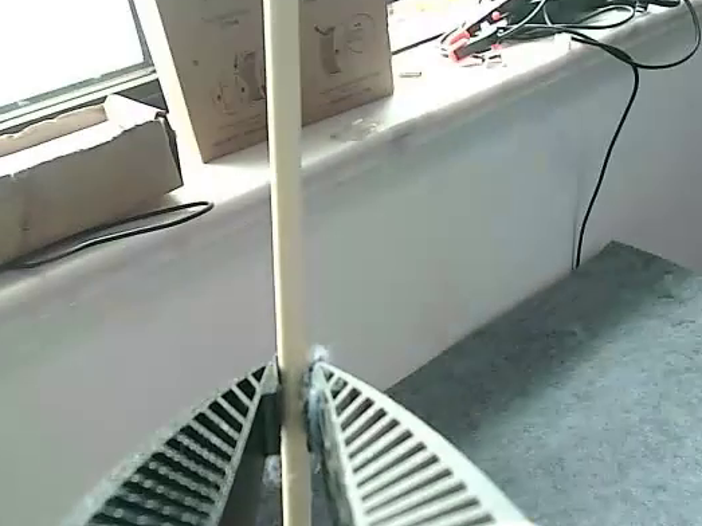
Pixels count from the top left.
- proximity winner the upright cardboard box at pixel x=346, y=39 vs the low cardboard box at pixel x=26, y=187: The low cardboard box
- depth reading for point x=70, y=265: 34.8 cm
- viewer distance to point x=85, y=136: 43.2 cm
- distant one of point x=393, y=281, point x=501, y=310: Point x=501, y=310
